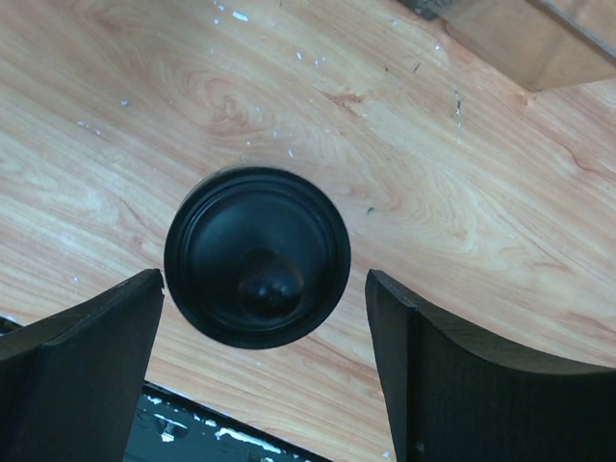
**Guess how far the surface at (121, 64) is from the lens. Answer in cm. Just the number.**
21.4

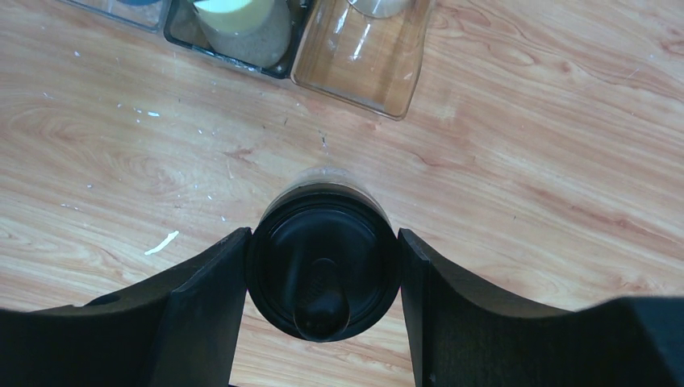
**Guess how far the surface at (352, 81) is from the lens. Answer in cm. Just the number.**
28.8

